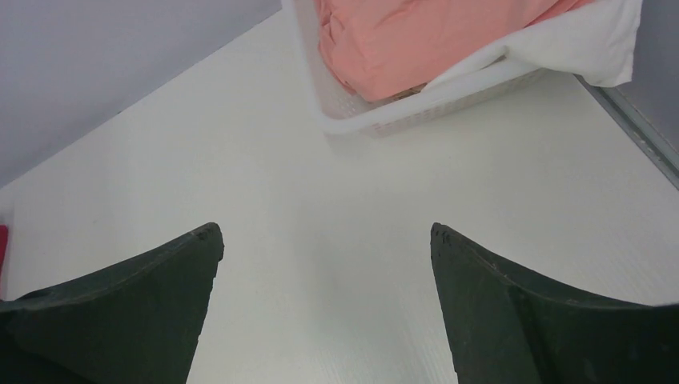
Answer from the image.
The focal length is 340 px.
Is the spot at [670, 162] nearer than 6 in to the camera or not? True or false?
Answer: false
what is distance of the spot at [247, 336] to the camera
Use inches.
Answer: That's 15.2 in.
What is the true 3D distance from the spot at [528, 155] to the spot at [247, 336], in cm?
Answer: Looks like 36.0 cm.
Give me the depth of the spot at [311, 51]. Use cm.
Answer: I'd say 36.8 cm.
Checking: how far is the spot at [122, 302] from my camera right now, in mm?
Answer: 82 mm from the camera.
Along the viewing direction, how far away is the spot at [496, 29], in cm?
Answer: Roughly 29.5 cm from the viewpoint.
